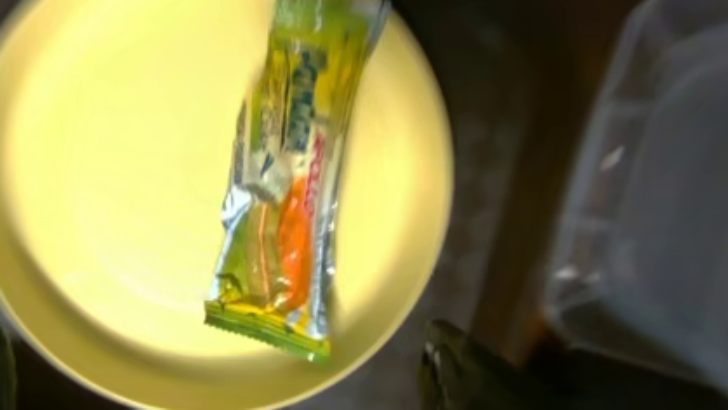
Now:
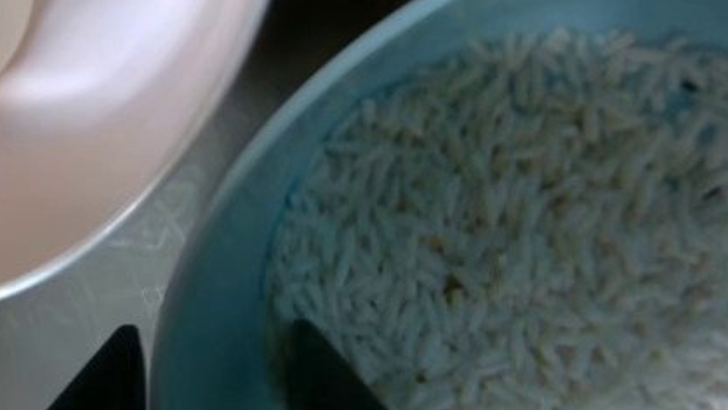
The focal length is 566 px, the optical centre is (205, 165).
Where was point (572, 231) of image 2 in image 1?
out of view
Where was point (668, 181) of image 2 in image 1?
out of view
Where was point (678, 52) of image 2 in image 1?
out of view
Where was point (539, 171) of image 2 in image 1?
out of view
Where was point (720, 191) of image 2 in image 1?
out of view
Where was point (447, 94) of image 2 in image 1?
out of view
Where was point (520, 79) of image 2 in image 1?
out of view
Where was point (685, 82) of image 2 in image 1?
out of view
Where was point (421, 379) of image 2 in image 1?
out of view
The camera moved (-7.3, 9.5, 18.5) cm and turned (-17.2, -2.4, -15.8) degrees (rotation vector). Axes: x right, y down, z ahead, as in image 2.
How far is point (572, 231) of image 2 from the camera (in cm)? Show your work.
Same point in image 1: out of view, so can't triangulate
Depth ≈ 8.9 cm
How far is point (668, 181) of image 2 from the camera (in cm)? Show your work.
Same point in image 1: out of view, so can't triangulate
Depth ≈ 8.6 cm
